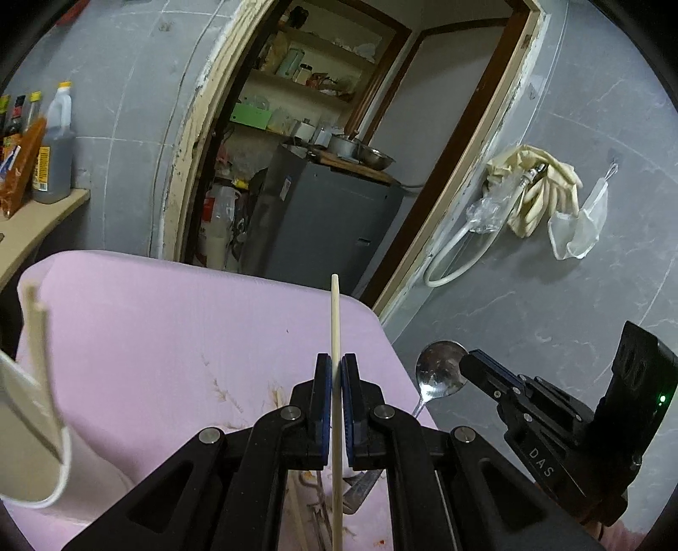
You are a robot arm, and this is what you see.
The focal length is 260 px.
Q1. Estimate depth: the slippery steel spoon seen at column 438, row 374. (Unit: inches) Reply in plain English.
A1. The slippery steel spoon seen at column 438, row 374 is at a depth of 6.9 in.

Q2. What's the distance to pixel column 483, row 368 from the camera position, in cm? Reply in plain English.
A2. Pixel column 483, row 368 lies at roughly 15.4 cm from the camera.

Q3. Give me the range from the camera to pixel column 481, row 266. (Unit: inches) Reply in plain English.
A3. Pixel column 481, row 266 is at a depth of 28.1 in.

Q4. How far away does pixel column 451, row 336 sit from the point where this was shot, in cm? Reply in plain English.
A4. Along the camera's viewing axis, pixel column 451, row 336 is 78.6 cm out.

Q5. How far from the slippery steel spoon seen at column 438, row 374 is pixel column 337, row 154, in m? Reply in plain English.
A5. A string stretched from pixel column 337, row 154 to the slippery steel spoon seen at column 438, row 374 would measure 1.194 m.

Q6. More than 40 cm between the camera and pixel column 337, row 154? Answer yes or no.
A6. yes

